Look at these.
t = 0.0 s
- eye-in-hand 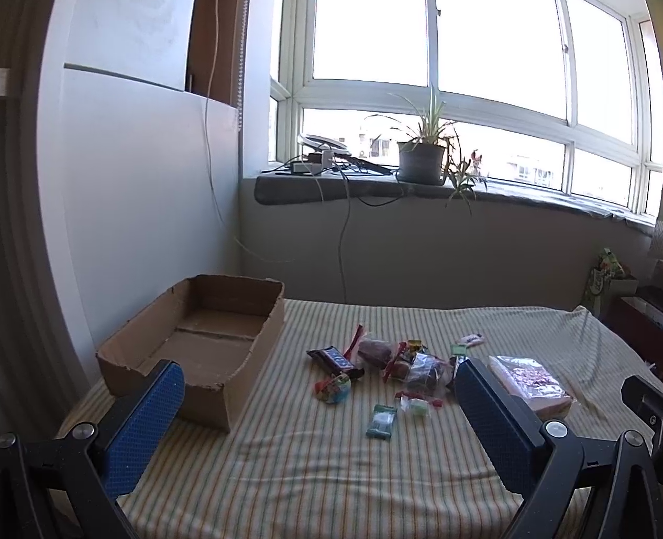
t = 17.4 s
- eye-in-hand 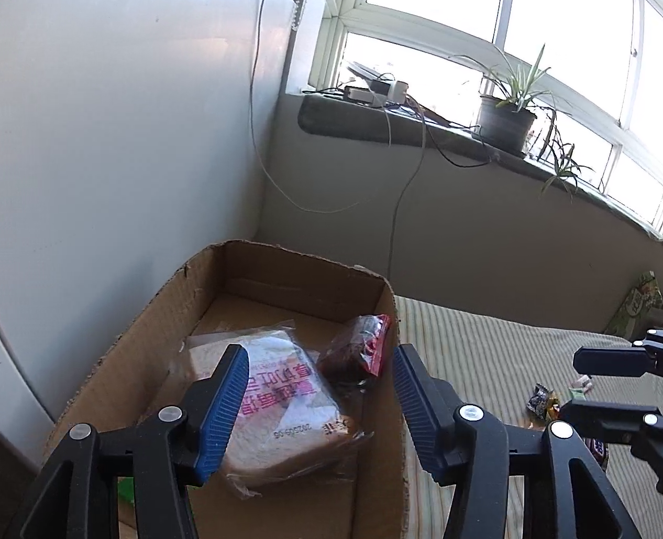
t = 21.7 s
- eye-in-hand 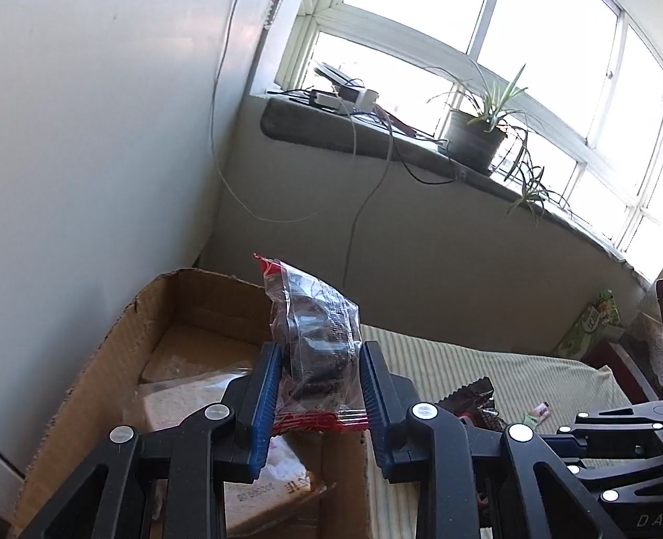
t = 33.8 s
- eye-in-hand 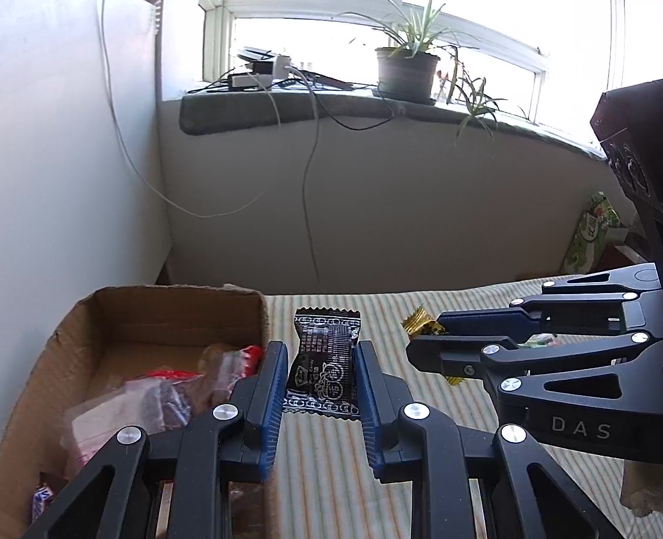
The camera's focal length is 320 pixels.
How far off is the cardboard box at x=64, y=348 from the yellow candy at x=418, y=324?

approx 0.254 m

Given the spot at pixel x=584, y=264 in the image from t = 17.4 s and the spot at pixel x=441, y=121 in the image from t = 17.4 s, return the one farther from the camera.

Looks like the spot at pixel x=441, y=121 in the image from t = 17.4 s.

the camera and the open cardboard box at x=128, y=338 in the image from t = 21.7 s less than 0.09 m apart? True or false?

False

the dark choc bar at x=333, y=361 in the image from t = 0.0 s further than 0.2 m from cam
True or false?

True

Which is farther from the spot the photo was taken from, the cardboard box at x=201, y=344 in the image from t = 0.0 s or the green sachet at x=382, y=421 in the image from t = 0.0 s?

Farther: the cardboard box

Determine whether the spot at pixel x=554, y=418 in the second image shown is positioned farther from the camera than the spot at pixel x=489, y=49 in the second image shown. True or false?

False

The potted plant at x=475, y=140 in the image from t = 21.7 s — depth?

I'd say 0.616 m.

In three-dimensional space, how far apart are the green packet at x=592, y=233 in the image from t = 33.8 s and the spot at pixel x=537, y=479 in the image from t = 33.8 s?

That's roughly 1.068 m.

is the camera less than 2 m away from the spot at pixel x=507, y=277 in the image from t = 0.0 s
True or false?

True

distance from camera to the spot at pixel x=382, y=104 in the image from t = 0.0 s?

Maybe 1.414 m.

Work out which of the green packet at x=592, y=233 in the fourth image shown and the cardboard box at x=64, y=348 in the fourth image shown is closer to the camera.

The cardboard box.

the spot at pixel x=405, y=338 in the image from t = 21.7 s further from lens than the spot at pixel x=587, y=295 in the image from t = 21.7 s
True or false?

False

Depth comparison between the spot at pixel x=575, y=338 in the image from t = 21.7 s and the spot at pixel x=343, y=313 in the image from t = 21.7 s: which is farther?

I think the spot at pixel x=575, y=338 in the image from t = 21.7 s.

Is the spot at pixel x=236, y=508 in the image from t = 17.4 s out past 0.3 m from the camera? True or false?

False

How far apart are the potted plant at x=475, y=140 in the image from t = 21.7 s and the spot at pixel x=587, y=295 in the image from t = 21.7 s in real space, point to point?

It comes to 0.688 m.

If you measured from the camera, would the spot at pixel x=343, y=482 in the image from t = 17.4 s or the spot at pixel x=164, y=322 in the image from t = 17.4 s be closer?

I'd say the spot at pixel x=343, y=482 in the image from t = 17.4 s.

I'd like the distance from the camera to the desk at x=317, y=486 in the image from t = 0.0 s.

Estimated at 0.224 m.

